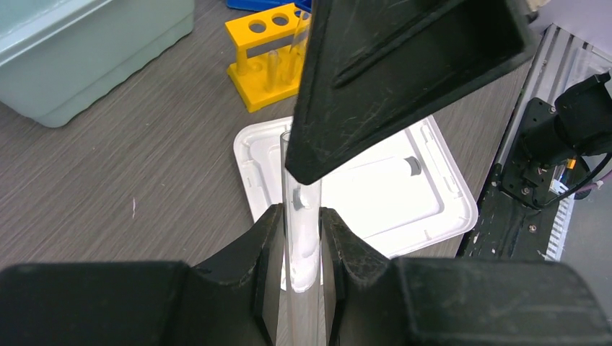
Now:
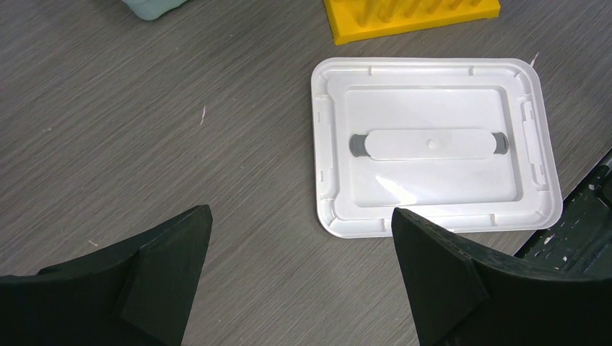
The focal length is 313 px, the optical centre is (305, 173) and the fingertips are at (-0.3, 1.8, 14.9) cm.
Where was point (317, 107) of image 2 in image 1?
[246, 173]
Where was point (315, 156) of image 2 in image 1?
[253, 219]
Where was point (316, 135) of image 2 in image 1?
[250, 199]
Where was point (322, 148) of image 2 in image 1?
[259, 211]
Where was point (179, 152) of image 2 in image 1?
[115, 251]
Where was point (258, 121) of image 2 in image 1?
[192, 200]
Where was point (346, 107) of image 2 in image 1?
[272, 166]
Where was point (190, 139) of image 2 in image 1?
[125, 235]
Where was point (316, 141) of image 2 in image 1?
[252, 205]
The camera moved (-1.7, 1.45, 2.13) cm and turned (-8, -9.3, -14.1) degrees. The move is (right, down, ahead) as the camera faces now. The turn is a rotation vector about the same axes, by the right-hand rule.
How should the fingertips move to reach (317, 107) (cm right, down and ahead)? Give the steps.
Match in image 1: (246, 173)
Lens distortion: small
Without the rotation = (246, 173) rotated by (8, 9.3, 14.1) degrees = (304, 122)
Parallax in y = 122 - 107 = 15 px
Pixels from centre = 122 - 173 = -51 px
Depth = (focal length * move down - pixels from centre * move ahead) / parallax = (313 * 1.45 - (-51) * 2.13) / 15 = (453.85 - (-108.63)) / 15 = 562.48 / 15 = 37.5 cm
Right of the camera = (x - centre x) * depth / focal length = (317 - 305) * 37.5 / 313 = 1.4 cm
Down from the camera = (y - centre y) * depth / focal length = (107 - 173) * 37.5 / 313 = -7.9 cm
Offset = (right, down, depth) - fingertips = (1.4, -7.9, 37.5) - (-0.3, 1.8, 14.9) = (1.7, -9.7, 22.6) cm
Would the fingertips close on that exact spot? no
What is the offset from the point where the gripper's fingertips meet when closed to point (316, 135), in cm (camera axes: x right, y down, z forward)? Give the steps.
Match in image 1: (250, 199)
Lens distortion: small
Without the rotation = (250, 199) rotated by (8, 9.3, 14.1) degrees = (302, 148)
Parallax in x = 302 - 316 = -14 px
Pixels from centre = 302 - 305 = -3 px
Depth = (focal length * move right - pixels from centre * move ahead) / parallax = (313 * (-1.7) - (-3) * 2.13) / (-14) = (-532.1 - (-6.39)) / (-14) = -525.71 / (-14) = 37.6 cm
Right of the camera = (x - centre x) * depth / focal length = (316 - 305) * 37.6 / 313 = 1.3 cm
Down from the camera = (y - centre y) * depth / focal length = (135 - 173) * 37.6 / 313 = -4.6 cm
Offset = (right, down, depth) - fingertips = (1.3, -4.6, 37.6) - (-0.3, 1.8, 14.9) = (1.6, -6.4, 22.7) cm
Would the fingertips close on that exact spot? no
